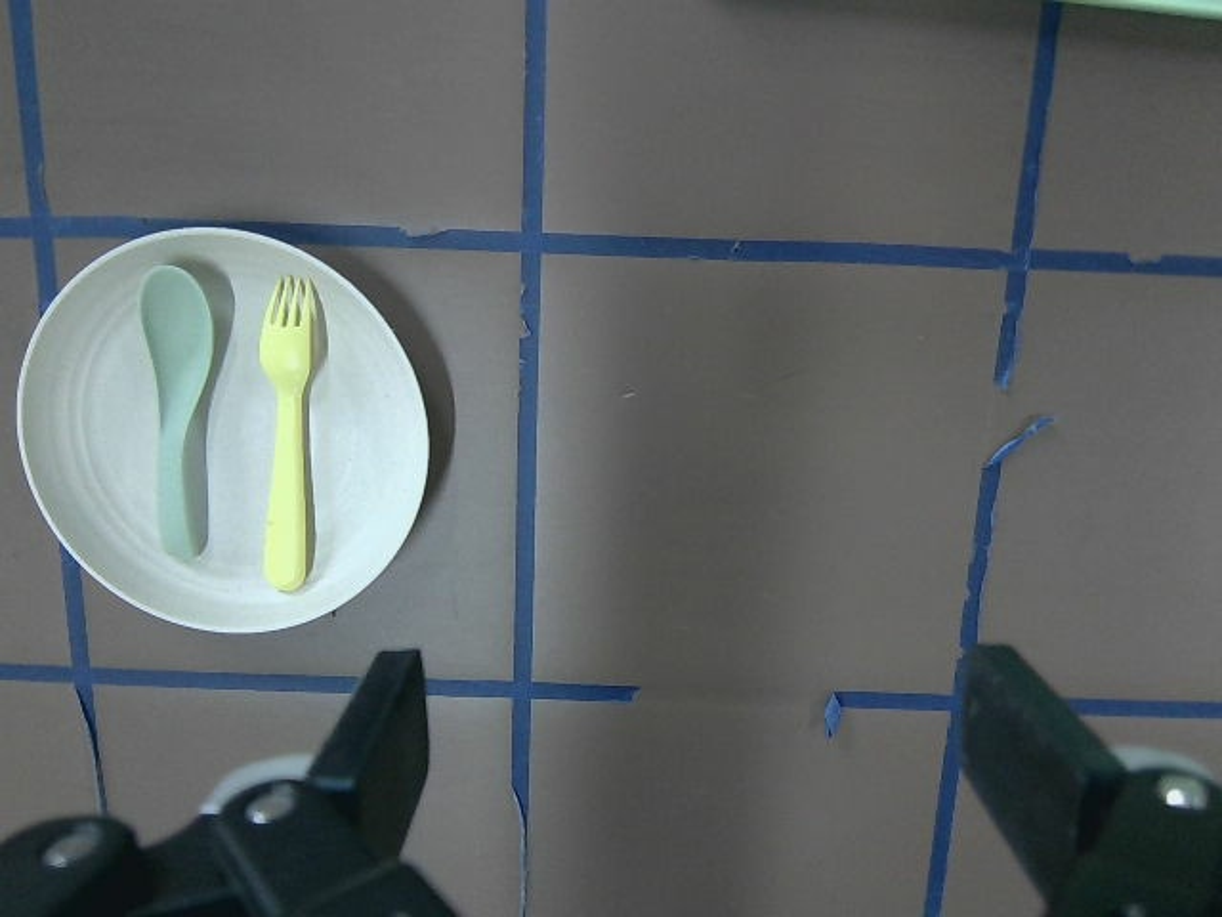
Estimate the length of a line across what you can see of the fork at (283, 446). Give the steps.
Physical span ≈ 15.5 cm
Endpoints: (278, 589), (289, 277)
Span in pixels = √((289 − 278)² + (589 − 277)²) = 312 px
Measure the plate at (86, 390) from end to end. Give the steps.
Physical span ≈ 19.6 cm
Endpoints: (20, 429), (426, 429)
Span in pixels = 426 − 20 = 406 px
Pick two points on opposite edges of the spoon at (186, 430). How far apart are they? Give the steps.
Physical span ≈ 14.6 cm
Endpoints: (172, 267), (197, 554)
Span in pixels = √((197 − 172)² + (554 − 267)²) = 288 px
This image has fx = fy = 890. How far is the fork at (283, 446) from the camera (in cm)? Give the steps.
Distance from the camera = focal length × physical span ÷ span in pixels = 890 × 15.5 ÷ 312 = 44.2 cm
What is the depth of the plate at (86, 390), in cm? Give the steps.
Distance from the camera = focal length × physical span ÷ span in pixels = 890 × 19.6 ÷ 406 = 43.0 cm
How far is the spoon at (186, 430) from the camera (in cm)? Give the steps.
Distance from the camera = focal length × physical span ÷ span in pixels = 890 × 14.6 ÷ 288 = 45.1 cm
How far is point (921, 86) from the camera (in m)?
0.42
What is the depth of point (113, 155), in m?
0.42
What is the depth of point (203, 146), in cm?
42.4
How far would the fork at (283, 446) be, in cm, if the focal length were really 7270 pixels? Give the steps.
Distance from the camera = focal length × physical span ÷ span in pixels = 7270 × 15.5 ÷ 312 = 361.2 cm
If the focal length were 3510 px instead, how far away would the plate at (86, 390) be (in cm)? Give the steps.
Distance from the camera = focal length × physical span ÷ span in pixels = 3510 × 19.6 ÷ 406 = 169.4 cm
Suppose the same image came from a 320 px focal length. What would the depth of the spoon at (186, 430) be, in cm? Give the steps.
Distance from the camera = focal length × physical span ÷ span in pixels = 320 × 14.6 ÷ 288 = 16.2 cm
